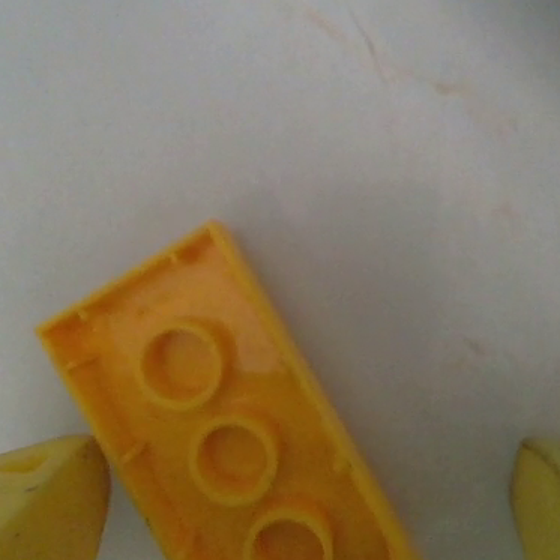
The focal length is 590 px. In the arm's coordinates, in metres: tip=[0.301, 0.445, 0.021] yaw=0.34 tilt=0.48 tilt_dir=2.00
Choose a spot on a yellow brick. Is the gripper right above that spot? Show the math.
Yellow brick: at (239, 421)
Where the gripper would land: (311, 466)
Offset right in the picture: about -0.011 m
Offset up in the picture: about 0.009 m
Picture right, in the arm's axes = (cos(yaw), sin(yaw)) = (cos(0.34), sin(0.34)) = (0.943, 0.333)
Picture up, in the arm's axes = (-sin(yaw), cos(yaw)) = (-0.333, 0.943)
Move = offset right * picture right + offset up * picture up = -0.011 * (0.943, 0.333) + 0.009 * (-0.333, 0.943) = (-0.013, 0.005) m
Goal = tip + move = (0.301, 0.445) + (-0.013, 0.005) = (0.288, 0.450) m
Length of the move = sqrt((-0.013)^2 + 0.005^2) = 0.014 m
Lined up (within 0.02 m)? 0.014 < 0.02, so yes
